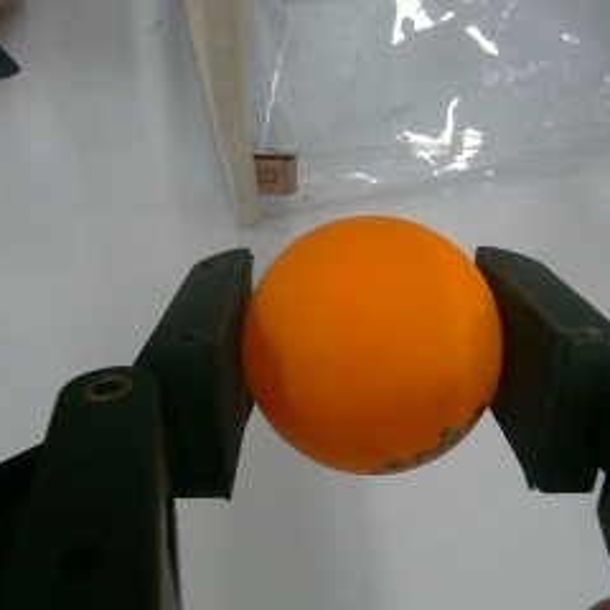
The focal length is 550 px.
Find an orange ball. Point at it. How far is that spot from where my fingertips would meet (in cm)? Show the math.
Where the fingertips would meet: at (367, 347), depth ≈ 11.2 cm
Orange ball: at (372, 326), depth ≈ 8.4 cm
Forward = object depth - fingertip depth = 8.4 - 11.2 = -2.8 cm
Right of the fingertips ≈ -0.2 cm
Down from the fingertips ≈ -0.5 cm
Total distance = √(forward² + right² + down²) = √((-2.8)² + (-0.2)² + (-0.5)²) = 2.9 cm
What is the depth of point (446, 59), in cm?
28.0
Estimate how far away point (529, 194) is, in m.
0.265
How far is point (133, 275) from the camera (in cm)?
27.7
